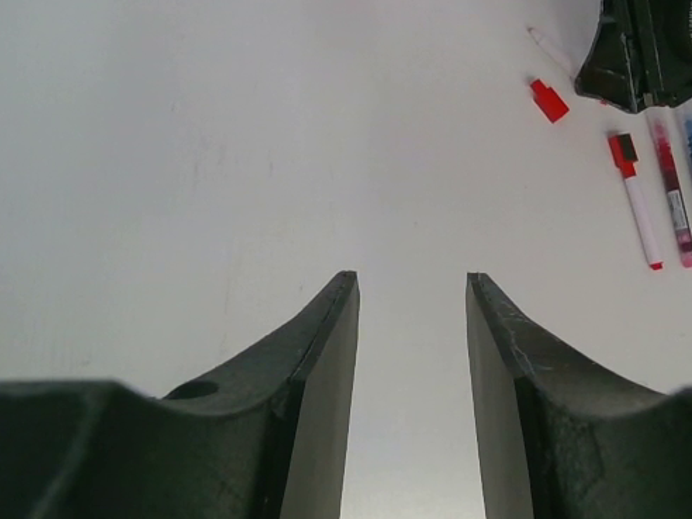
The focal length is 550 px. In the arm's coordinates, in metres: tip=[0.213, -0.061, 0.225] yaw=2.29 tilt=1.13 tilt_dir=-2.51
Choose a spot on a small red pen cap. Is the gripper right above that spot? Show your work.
Small red pen cap: pixel (619, 142)
Going straight down, the gripper lands at: (357, 325)
Error right in the image ≈ 0.192 m
Error up in the image ≈ 0.133 m
Image right, in the arm's axes = (cos(yaw), sin(yaw)) = (cos(2.29), sin(2.29)) = (-0.659, 0.752)
Image up, in the arm's axes = (-sin(yaw), cos(yaw)) = (-0.752, -0.659)
Move = error right * image right + error up * image up = 0.192 * (-0.659, 0.752) + 0.133 * (-0.752, -0.659) = (-0.227, 0.057) m
New position = tip + move = (0.213, -0.061) + (-0.227, 0.057) = (-0.014, -0.004) m
Distance to move = sqrt((-0.227)^2 + 0.057^2) = 0.234 m
Lined up (within 0.02 m)? 0.234 >= 0.02, so no
